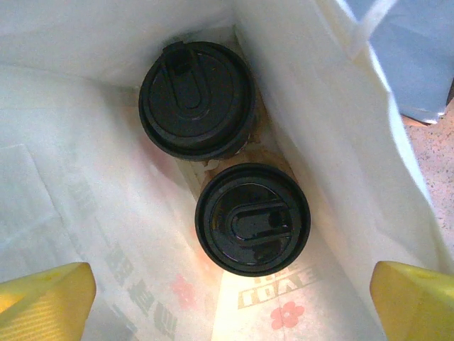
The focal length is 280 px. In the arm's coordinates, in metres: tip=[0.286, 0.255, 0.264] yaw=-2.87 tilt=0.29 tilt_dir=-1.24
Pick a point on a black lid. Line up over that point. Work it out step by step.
Black lid: pixel (252, 216)
Going straight down, the gripper lands at: (234, 194)
Error right in the picture ≈ 0.013 m
Error up in the picture ≈ -0.015 m
Picture right, in the arm's axes = (cos(yaw), sin(yaw)) = (cos(-2.87), sin(-2.87)) = (-0.963, -0.268)
Picture up, in the arm's axes = (-sin(yaw), cos(yaw)) = (0.268, -0.963)
Move = error right * picture right + error up * picture up = 0.013 * (-0.963, -0.268) + (-0.015) * (0.268, -0.963) = (-0.017, 0.011) m
Goal = tip + move = (0.286, 0.255) + (-0.017, 0.011) = (0.269, 0.266) m
Distance to move = sqrt((-0.017)^2 + 0.011^2) = 0.02025 m
Already lined up (within 0.02 m)? 0.02025 >= 0.02, so no
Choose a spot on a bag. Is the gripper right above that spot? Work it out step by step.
Bag: pixel (92, 195)
Going straight down, the gripper lands at: (234, 194)
Error right in the picture ≈ -0.077 m
Error up in the picture ≈ 0.013 m
Picture right, in the arm's axes = (cos(yaw), sin(yaw)) = (cos(-2.87), sin(-2.87)) = (-0.963, -0.268)
Picture up, in the arm's axes = (-sin(yaw), cos(yaw)) = (0.268, -0.963)
Move = error right * picture right + error up * picture up = -0.077 * (-0.963, -0.268) + 0.013 * (0.268, -0.963) = (0.078, 0.008) m
Goal = tip + move = (0.286, 0.255) + (0.078, 0.008) = (0.364, 0.263) m
Distance to move = sqrt(0.078^2 + 0.008^2) = 0.078 m
Lined up (within 0.02 m)? 0.078 >= 0.02, so no
